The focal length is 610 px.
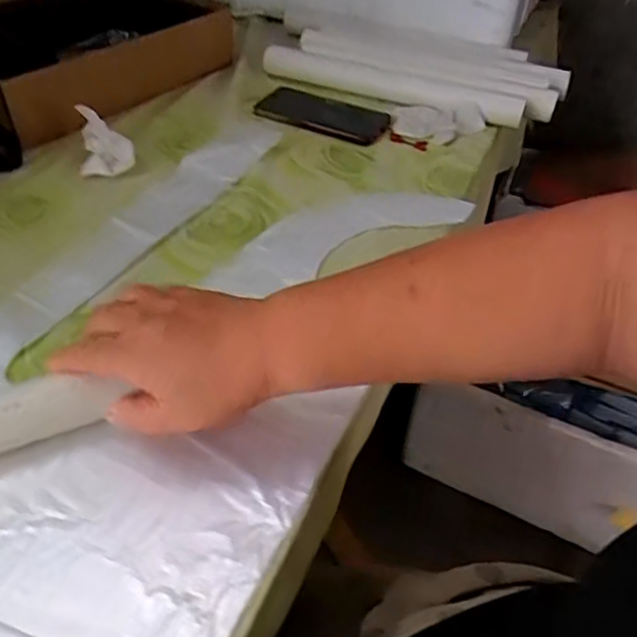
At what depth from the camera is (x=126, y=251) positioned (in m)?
0.542

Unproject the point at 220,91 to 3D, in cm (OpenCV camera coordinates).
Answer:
(-12.2, -28.0, 74.9)

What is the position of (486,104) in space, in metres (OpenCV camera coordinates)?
(0.210, -0.267, 0.757)

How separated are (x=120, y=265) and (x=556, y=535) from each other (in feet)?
3.058

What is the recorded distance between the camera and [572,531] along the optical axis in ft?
3.535

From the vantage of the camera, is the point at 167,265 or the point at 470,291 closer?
the point at 470,291

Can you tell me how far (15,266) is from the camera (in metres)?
0.531

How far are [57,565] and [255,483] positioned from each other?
12.2 centimetres

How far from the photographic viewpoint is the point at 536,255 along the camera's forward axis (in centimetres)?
32.5

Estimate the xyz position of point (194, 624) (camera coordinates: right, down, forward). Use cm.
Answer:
(-6.7, 16.5, 32.7)

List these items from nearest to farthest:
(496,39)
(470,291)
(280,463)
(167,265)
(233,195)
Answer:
(470,291) → (280,463) → (167,265) → (233,195) → (496,39)

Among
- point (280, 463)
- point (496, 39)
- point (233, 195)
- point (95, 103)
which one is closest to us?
point (280, 463)

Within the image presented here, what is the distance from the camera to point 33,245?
1.800 ft

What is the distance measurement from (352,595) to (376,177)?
414 millimetres

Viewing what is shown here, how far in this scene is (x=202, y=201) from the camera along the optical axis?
1.966 ft

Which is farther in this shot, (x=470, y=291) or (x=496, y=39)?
(x=496, y=39)

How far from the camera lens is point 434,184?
0.650 metres

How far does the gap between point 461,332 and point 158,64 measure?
0.552 m

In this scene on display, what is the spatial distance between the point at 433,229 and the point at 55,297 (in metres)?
0.356

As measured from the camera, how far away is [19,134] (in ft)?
2.090

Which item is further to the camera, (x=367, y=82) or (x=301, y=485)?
(x=367, y=82)

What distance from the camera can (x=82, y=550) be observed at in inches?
13.93

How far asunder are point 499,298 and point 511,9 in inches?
26.88
